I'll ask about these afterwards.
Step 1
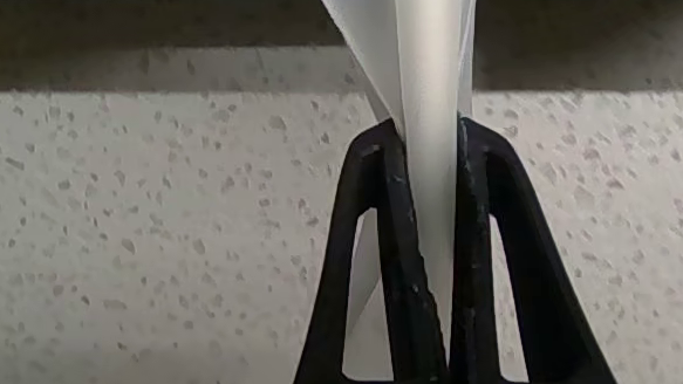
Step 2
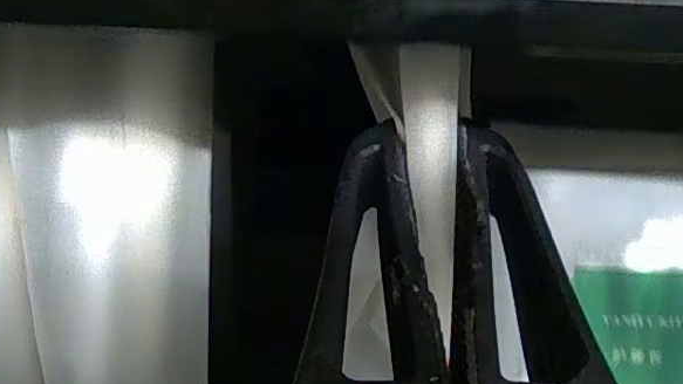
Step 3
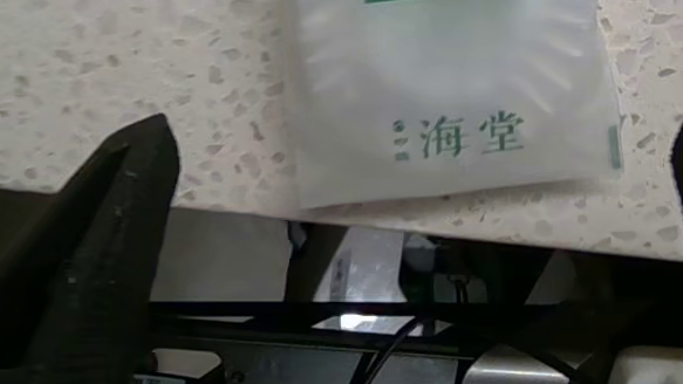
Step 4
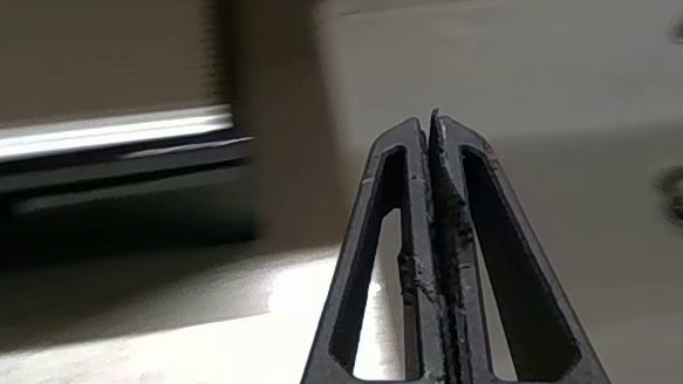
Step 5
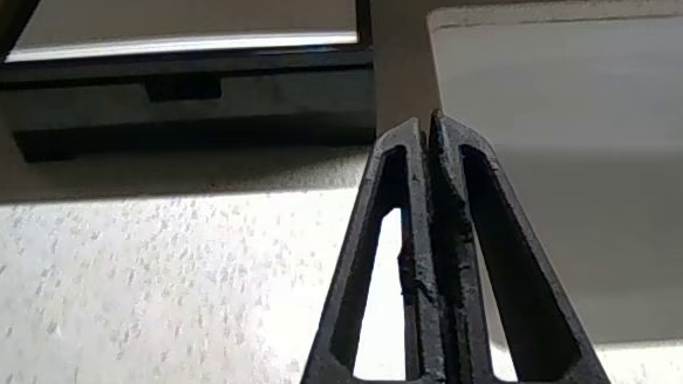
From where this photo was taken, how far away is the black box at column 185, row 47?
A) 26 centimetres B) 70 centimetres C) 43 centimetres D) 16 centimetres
C
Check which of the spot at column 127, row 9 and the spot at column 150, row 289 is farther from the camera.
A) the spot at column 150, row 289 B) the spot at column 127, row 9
B
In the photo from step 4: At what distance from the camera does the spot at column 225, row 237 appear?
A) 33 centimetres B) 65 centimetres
A
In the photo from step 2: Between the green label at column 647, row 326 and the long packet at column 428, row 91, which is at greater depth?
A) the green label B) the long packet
A
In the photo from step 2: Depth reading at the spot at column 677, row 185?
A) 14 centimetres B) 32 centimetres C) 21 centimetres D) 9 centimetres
A
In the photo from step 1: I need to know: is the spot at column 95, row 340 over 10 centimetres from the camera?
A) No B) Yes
B
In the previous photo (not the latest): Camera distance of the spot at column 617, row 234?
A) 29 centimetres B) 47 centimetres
B
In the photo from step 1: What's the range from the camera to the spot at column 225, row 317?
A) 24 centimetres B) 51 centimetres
A
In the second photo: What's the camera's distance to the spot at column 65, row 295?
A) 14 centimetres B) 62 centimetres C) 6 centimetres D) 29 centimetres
A
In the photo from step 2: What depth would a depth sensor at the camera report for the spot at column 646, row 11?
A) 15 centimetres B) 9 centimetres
B
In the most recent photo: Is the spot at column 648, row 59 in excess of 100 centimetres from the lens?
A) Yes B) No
B
